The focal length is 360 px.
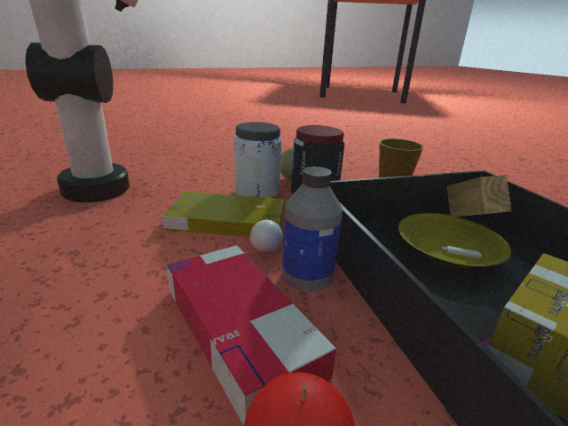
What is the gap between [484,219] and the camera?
0.592 m

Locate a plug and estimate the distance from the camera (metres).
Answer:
[461,252], 0.477 metres

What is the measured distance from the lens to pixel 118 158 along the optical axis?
2.596 feet

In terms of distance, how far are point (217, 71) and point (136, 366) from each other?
2.612m

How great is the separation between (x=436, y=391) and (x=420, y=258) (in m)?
0.209

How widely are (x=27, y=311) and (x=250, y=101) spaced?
1305 mm

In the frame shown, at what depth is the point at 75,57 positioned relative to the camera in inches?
20.07

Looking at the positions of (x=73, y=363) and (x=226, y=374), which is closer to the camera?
(x=226, y=374)

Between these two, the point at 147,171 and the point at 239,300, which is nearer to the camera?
the point at 239,300

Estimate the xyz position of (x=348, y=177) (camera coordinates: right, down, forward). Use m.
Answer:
(0.134, -0.073, 0.748)

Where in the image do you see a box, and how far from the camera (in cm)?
(246,325), 30.6 cm

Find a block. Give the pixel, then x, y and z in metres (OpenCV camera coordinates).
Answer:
(479, 196), at (0.263, -0.022, 0.482)

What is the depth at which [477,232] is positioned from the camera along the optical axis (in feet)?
1.691

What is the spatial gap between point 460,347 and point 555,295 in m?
0.110

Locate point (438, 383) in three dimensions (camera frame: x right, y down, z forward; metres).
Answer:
(0.126, 0.138, 0.291)

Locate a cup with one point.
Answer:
(398, 158)

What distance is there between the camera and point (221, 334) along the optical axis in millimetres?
296

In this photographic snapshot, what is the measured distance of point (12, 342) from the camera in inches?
12.80

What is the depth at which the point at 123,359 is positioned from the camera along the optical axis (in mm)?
313

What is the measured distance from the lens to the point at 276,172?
0.612 meters

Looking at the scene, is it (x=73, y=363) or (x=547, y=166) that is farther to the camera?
(x=547, y=166)
